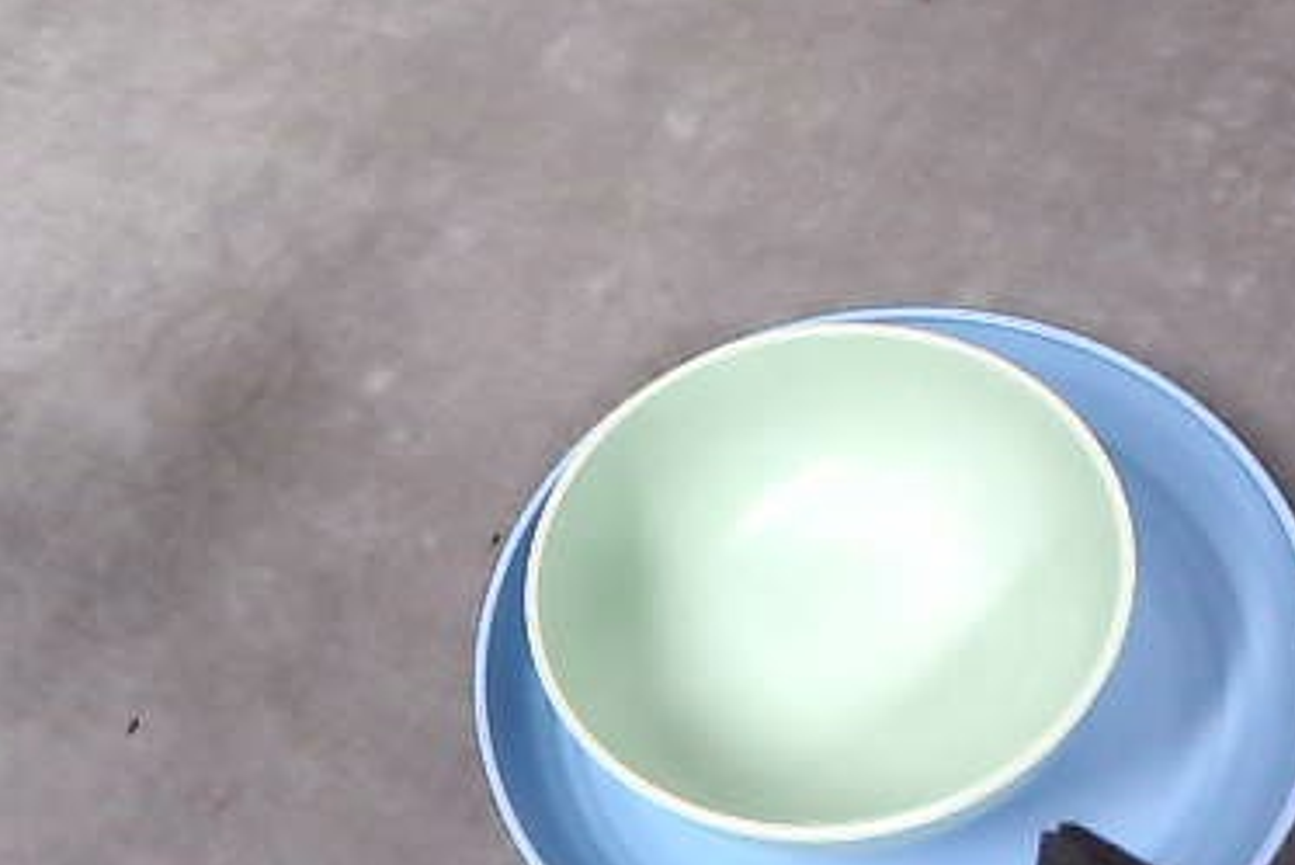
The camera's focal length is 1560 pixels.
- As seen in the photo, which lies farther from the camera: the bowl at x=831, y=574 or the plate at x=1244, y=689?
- Comparing the plate at x=1244, y=689 and the bowl at x=831, y=574, the more distant object is the bowl.
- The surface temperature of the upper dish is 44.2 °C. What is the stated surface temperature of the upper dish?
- 44.2 °C
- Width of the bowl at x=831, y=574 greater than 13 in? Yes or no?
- no
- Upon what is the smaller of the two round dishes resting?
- On the larger round dish
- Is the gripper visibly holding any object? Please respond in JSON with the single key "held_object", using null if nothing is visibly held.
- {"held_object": null}
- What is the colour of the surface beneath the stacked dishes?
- The surface is a mottled grey.
